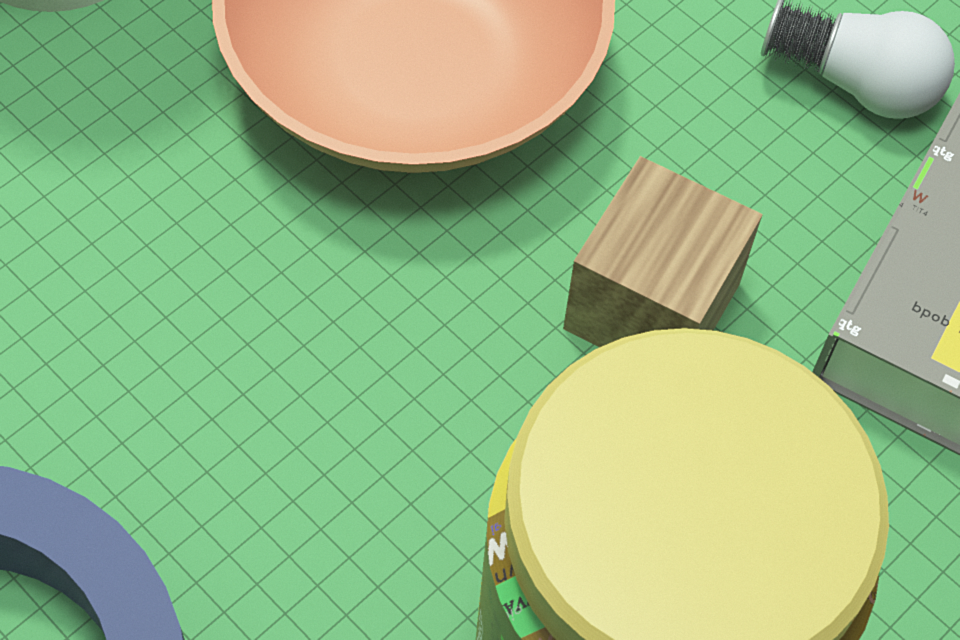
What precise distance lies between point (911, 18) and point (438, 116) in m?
0.12

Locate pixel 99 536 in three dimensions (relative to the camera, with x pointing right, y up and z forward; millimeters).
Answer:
(-80, -46, 366)

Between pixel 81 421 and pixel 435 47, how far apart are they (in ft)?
0.45

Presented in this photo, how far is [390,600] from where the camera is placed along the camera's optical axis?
1.270 ft

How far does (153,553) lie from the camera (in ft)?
1.28

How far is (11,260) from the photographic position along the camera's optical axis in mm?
426

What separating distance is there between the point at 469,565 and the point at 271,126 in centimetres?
13.0

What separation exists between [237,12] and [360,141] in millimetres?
45

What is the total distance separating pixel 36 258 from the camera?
0.43m

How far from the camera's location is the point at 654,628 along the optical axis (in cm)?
28.3

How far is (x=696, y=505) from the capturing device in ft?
0.97

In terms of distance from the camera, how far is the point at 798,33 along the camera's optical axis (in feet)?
1.47

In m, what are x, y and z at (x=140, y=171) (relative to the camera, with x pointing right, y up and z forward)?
(-0.086, 0.038, 0.440)

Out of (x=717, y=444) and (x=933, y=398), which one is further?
(x=933, y=398)

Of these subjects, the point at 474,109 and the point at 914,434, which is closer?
the point at 914,434

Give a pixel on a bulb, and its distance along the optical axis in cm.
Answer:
(869, 55), 43.9 cm

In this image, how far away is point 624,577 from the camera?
288mm

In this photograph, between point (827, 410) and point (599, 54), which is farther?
point (599, 54)
